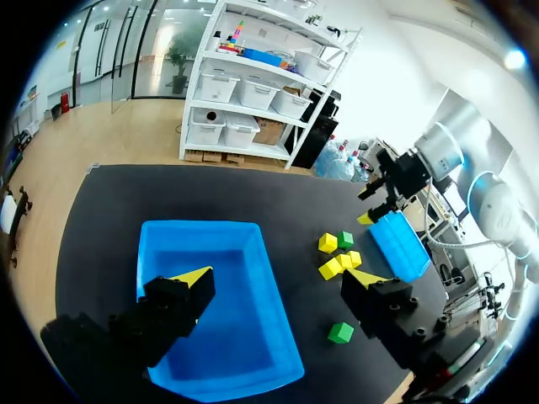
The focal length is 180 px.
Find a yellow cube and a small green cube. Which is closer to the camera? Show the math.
Yellow cube: at (332, 267), depth ~ 31.5 cm
Small green cube: at (345, 239), depth ~ 38.3 cm
Comparison: 31.5 < 38.3
Closer: yellow cube
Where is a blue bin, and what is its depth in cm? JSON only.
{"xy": [238, 353], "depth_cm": 18.0}
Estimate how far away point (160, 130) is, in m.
1.500
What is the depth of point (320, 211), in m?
0.460
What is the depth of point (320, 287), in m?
0.308
